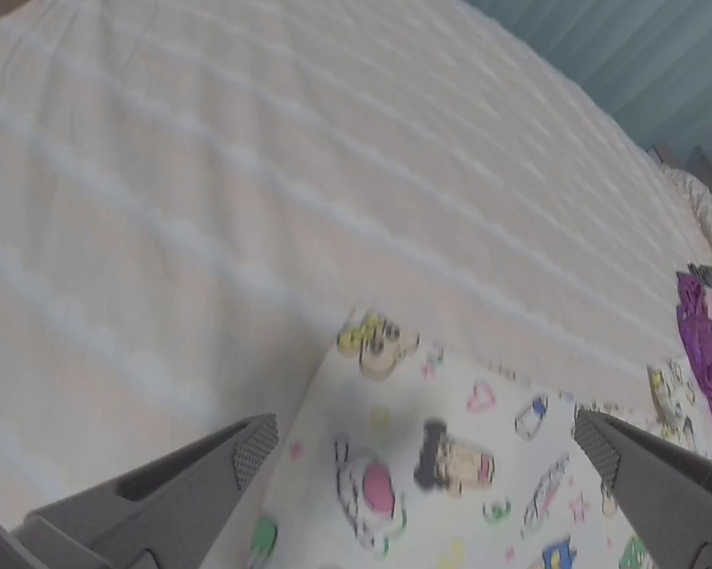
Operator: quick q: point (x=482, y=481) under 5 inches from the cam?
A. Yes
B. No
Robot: B
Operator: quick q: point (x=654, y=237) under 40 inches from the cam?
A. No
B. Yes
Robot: B
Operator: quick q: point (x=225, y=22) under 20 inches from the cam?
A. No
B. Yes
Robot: B
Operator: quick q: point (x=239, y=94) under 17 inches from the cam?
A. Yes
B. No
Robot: A
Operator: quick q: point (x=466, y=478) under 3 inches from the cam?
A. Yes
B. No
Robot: B
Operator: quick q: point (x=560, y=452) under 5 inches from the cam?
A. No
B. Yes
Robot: A
